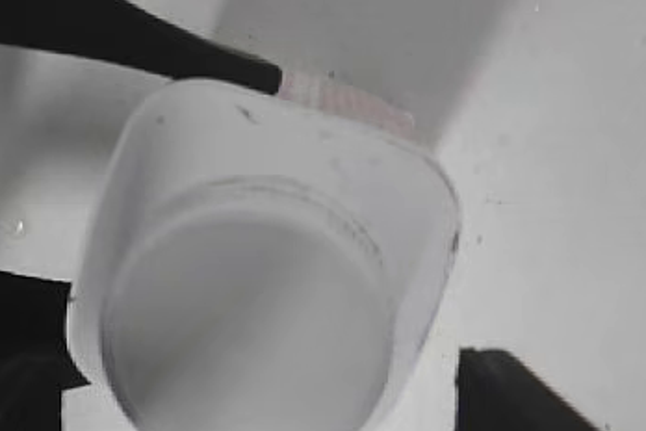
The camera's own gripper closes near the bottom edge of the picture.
distance from fingertips to the cap at <244, 339>	1.2 cm
